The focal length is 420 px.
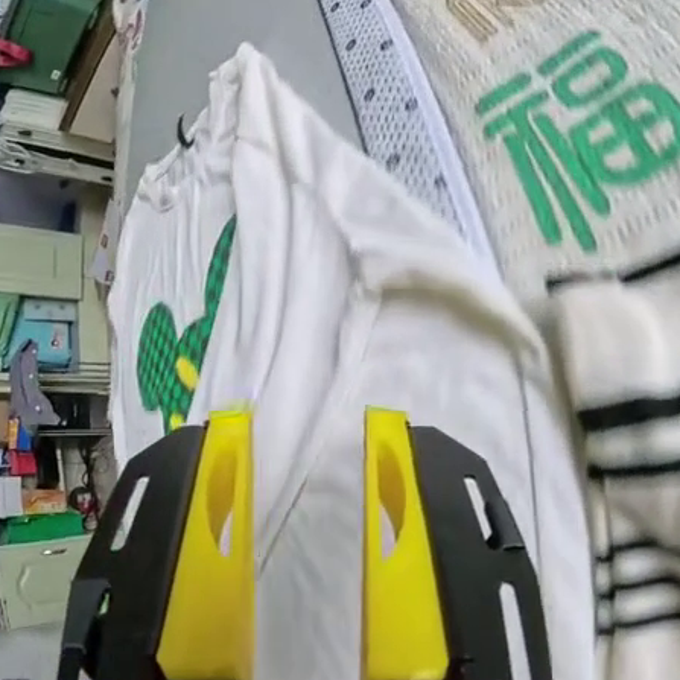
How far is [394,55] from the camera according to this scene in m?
0.271

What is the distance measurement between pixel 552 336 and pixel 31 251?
257.5cm

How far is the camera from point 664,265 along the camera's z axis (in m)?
0.156

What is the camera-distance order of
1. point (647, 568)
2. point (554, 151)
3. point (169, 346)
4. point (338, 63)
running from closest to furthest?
point (647, 568) → point (554, 151) → point (338, 63) → point (169, 346)

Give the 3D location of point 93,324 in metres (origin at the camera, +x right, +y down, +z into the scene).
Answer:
(-1.355, -0.129, 2.141)

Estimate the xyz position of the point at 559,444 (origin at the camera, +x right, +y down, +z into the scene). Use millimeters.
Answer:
(102, 44, 179)

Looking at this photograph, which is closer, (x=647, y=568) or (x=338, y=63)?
(x=647, y=568)

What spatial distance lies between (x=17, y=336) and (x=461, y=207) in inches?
95.70

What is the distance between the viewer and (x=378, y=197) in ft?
0.857

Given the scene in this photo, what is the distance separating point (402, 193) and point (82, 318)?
7.705 ft

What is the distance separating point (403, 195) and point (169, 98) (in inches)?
20.83

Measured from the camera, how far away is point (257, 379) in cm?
31.6

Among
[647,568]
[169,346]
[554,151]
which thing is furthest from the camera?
[169,346]

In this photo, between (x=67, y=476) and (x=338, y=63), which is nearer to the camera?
(x=338, y=63)

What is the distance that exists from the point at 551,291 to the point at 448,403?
77 millimetres

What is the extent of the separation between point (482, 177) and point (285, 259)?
0.147 meters

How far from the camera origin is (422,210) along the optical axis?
241 millimetres

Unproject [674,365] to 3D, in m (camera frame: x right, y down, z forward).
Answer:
(0.132, 0.004, 0.141)

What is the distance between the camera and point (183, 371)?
0.411m

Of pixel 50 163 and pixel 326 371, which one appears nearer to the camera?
pixel 326 371

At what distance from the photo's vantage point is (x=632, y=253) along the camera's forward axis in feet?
0.559

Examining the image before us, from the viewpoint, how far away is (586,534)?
163 mm

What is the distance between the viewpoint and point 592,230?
185 millimetres
